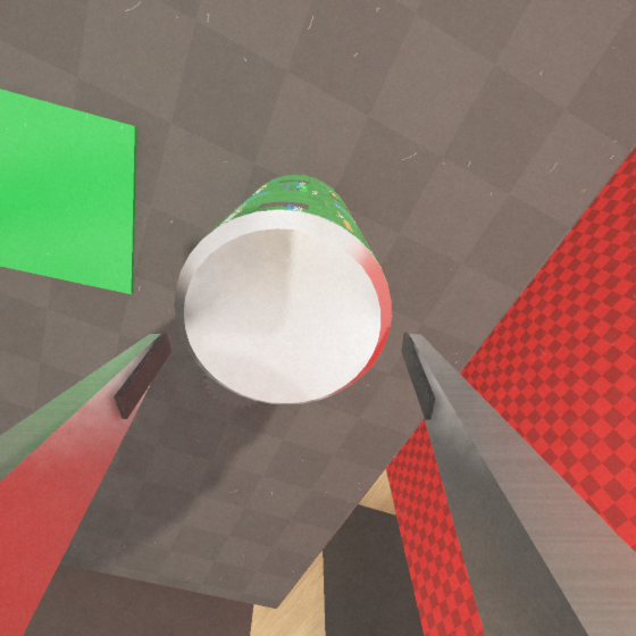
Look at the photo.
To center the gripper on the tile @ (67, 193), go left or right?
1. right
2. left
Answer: 2
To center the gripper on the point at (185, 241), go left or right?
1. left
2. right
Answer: 1
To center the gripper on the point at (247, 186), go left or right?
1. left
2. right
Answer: 1
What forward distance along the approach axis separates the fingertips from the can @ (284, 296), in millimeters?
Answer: 7 mm
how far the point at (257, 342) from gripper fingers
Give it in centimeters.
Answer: 1.2 cm
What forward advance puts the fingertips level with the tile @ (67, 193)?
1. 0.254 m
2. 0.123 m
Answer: 2
